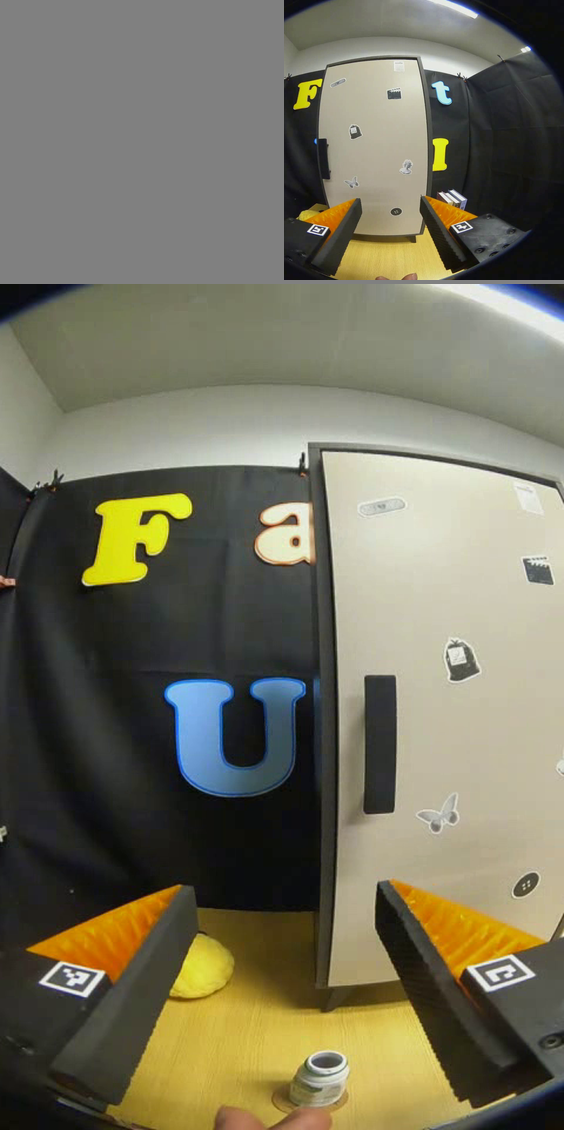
Estimate how far from the lens the shut cabinet door seen at x=374, y=147 is. 35.0 cm.
Roughly how far is the surface at x=396, y=89 from the shut cabinet door seen at x=374, y=147 in the actual scene? 22.4 cm.
Determine whether the surface at x=479, y=119 is located at a distance greater than 61 cm from the camera. (Y/N) Y.
